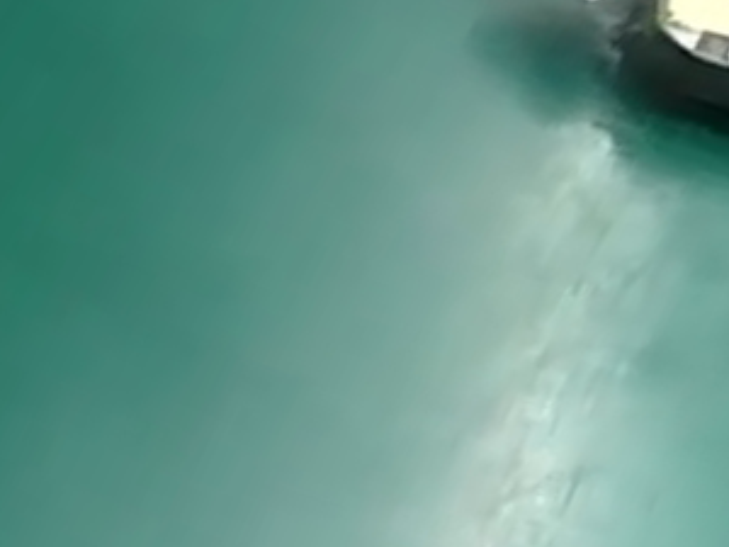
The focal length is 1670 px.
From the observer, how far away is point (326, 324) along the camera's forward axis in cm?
19.4

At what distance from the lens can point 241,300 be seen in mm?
194

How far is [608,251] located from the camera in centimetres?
20.6

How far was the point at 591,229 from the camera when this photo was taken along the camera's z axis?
207 millimetres

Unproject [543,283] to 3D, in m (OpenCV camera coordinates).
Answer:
(0.021, 0.001, 0.202)

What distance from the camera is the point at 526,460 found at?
18.0cm

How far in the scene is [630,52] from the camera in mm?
224

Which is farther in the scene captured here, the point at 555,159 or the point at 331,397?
the point at 555,159

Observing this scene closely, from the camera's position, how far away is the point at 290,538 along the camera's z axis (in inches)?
6.78

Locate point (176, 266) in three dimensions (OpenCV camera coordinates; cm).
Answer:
(-2.2, -0.1, 19.7)

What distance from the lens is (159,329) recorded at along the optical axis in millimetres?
189

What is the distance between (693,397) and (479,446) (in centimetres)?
2.8

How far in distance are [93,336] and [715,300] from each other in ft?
0.24

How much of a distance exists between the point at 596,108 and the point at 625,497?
0.07m

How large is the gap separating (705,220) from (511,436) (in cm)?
4.7

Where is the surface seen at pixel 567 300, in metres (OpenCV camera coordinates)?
(0.024, 0.003, 0.200)

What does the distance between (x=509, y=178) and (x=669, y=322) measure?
1.12 inches

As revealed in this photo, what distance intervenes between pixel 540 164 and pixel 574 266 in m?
0.02

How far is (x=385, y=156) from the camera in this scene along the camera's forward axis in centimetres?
21.2

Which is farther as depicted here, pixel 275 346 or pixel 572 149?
pixel 572 149
